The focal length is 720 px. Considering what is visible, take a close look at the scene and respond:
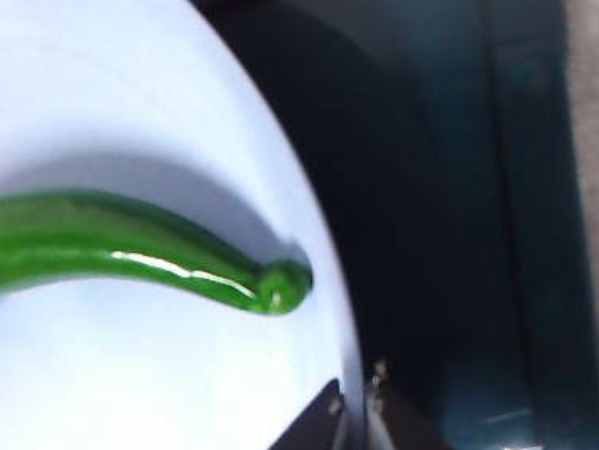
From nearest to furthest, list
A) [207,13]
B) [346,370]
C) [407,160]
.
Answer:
[346,370]
[407,160]
[207,13]

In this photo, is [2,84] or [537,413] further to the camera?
[2,84]

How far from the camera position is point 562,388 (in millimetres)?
134

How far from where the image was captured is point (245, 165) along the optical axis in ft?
0.484

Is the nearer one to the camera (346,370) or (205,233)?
(346,370)

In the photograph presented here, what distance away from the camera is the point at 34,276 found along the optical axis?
161mm

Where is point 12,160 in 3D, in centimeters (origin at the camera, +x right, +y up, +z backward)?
(-6.7, 1.5, -17.7)

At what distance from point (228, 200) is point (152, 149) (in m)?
0.021

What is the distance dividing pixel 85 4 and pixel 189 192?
0.043 metres

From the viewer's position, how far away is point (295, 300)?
141mm

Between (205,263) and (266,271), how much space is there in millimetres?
12

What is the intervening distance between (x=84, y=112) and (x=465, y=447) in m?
0.109

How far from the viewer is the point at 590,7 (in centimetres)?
13.1

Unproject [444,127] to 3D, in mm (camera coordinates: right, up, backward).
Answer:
(29, 20, -143)

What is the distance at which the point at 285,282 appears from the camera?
14.0 centimetres

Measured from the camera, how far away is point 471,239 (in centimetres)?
14.2

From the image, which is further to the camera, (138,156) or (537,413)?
(138,156)

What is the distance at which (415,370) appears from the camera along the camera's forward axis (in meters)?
0.149

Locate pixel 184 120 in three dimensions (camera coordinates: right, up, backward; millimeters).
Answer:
(-23, 21, -153)

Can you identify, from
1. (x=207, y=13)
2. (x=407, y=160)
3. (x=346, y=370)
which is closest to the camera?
(x=346, y=370)

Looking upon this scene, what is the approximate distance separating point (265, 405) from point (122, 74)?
0.253 feet

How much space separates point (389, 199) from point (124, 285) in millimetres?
68

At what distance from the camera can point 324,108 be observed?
156 millimetres
